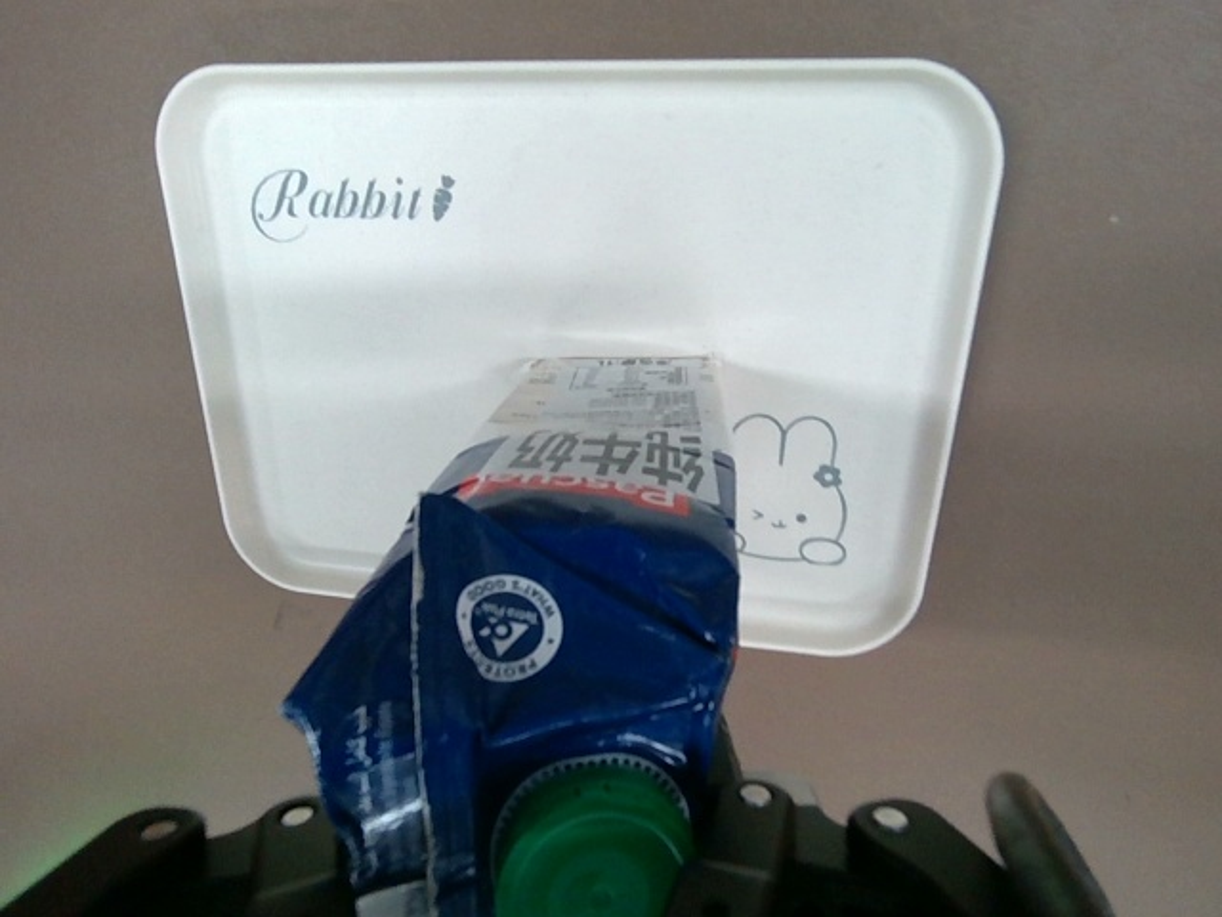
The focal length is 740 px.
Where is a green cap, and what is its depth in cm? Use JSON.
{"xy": [596, 845], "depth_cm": 10.0}
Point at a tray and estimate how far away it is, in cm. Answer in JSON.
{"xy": [396, 230], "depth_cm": 28.5}
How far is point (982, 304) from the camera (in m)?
0.259
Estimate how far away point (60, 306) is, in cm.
33.0
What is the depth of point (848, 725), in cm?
32.9
